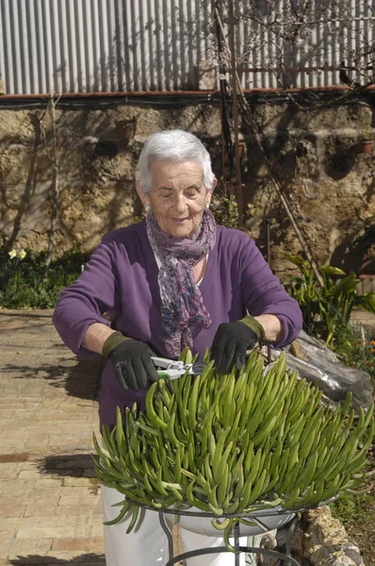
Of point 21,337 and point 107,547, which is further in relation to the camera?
point 21,337

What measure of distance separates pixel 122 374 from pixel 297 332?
2.32ft

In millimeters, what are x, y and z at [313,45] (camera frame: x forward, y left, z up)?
(11594, -1709, 3220)

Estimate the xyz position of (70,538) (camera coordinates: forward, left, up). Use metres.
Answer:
(4.40, 0.61, -1.32)

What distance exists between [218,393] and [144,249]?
2.59 ft

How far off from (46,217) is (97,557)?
833 centimetres

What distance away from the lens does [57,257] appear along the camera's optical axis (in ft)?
39.4

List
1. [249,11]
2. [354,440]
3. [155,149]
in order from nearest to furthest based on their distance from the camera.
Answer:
[354,440]
[155,149]
[249,11]

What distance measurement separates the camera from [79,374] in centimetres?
791

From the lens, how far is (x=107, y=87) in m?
11.8

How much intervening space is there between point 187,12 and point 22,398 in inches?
262

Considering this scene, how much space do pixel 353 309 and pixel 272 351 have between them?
189 inches

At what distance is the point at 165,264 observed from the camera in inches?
113

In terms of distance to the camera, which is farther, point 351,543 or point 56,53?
point 56,53

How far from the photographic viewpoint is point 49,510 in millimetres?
4777

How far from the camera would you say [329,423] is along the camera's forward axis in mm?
2387

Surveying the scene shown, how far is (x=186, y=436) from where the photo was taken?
229 centimetres

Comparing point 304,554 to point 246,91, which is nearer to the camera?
point 304,554

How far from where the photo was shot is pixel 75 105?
11.8 metres

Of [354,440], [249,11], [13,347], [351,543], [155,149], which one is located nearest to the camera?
[354,440]

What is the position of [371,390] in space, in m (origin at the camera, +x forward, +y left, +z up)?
(6.15, -1.33, -0.77)

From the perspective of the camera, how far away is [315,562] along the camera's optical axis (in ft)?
11.5

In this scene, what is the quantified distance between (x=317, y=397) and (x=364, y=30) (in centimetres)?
1024
